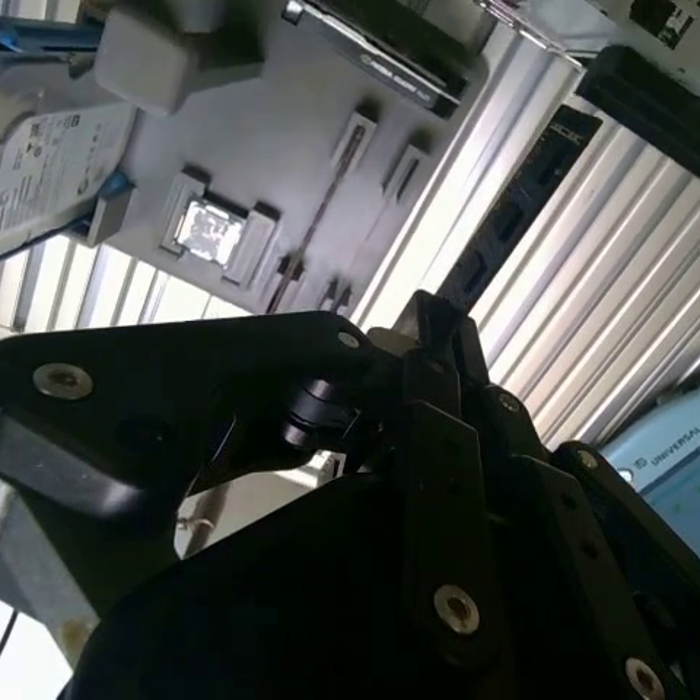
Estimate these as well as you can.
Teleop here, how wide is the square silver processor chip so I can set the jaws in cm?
3.5 cm
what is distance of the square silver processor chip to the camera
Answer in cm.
36.2 cm
